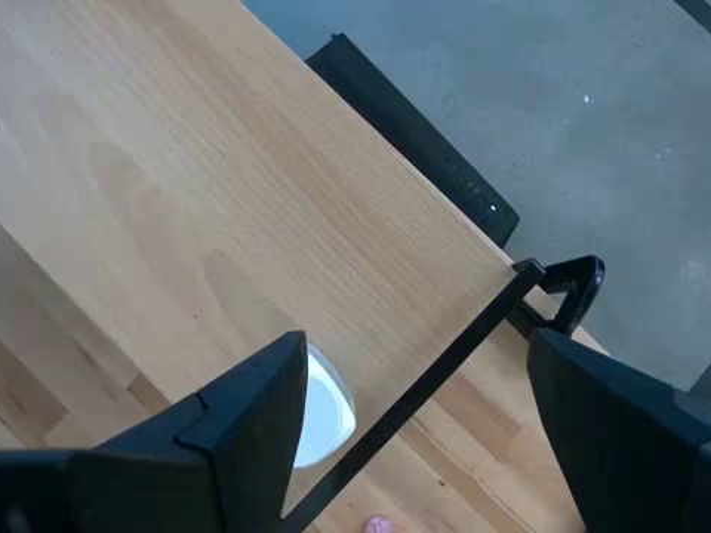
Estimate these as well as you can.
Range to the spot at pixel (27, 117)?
30 centimeters
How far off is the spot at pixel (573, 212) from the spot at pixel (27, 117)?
130 centimeters
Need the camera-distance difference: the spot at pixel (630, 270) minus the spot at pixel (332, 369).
102 centimeters
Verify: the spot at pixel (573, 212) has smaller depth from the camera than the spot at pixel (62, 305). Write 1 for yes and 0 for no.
0
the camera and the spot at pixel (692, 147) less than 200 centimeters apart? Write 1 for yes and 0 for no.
1
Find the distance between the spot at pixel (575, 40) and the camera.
138 centimeters
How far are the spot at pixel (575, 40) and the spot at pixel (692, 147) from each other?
47 centimeters
